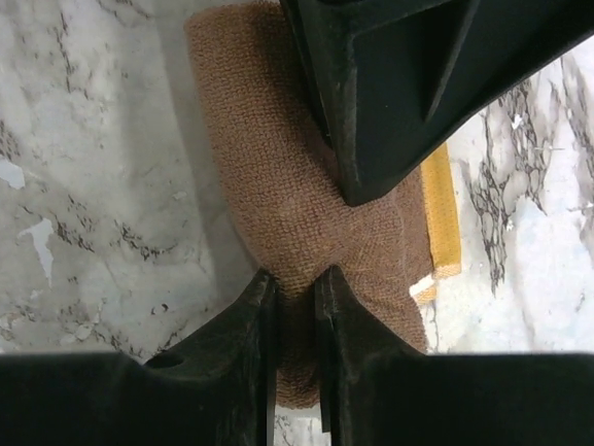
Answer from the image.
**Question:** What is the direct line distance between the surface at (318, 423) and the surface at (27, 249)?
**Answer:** Roughly 0.132 m in a straight line.

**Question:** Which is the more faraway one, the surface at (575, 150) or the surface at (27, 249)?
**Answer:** The surface at (575, 150) is the more distant one.

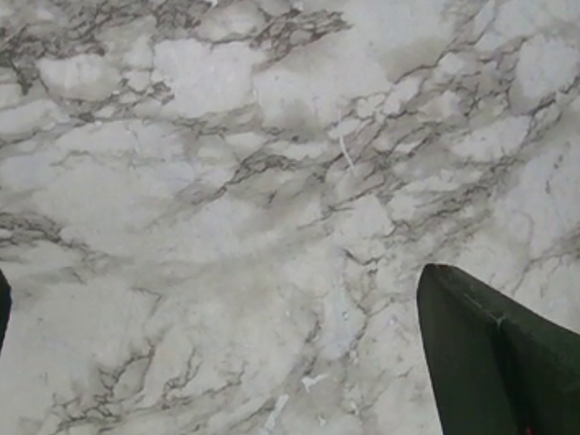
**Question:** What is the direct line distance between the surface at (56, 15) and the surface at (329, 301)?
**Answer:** Roughly 0.219 m in a straight line.

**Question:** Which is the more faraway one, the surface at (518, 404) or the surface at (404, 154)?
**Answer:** The surface at (404, 154) is the more distant one.

